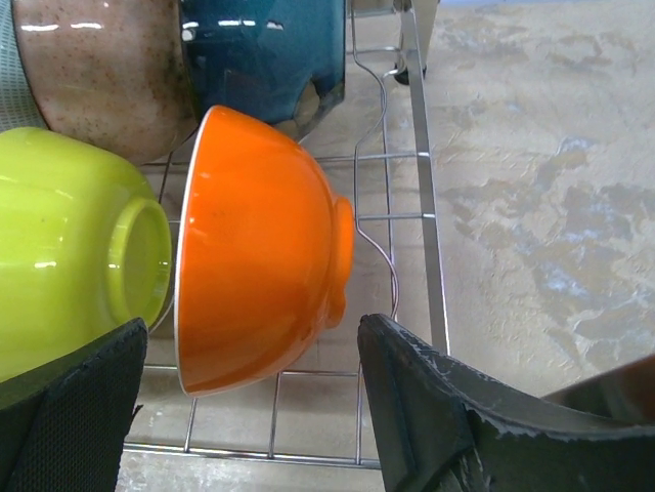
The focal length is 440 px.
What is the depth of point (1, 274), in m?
0.147
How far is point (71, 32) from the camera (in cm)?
18.9
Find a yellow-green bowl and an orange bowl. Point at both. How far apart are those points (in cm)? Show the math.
Yellow-green bowl: at (51, 248), depth ~ 15.3 cm
Orange bowl: at (268, 222), depth ~ 14.2 cm
Difference in the image plane ~ 7.7 cm
Depth difference = 15.3 - 14.2 = 1.1 cm
Straight-line distance = sqrt(difference in the image plane**2 + depth difference**2) = sqrt(7.7**2 + 1.1**2) = 7.8 cm
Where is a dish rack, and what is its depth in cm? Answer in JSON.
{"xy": [361, 60], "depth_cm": 34.5}
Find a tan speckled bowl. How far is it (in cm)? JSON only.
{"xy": [99, 45], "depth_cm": 19.1}
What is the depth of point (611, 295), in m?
0.244
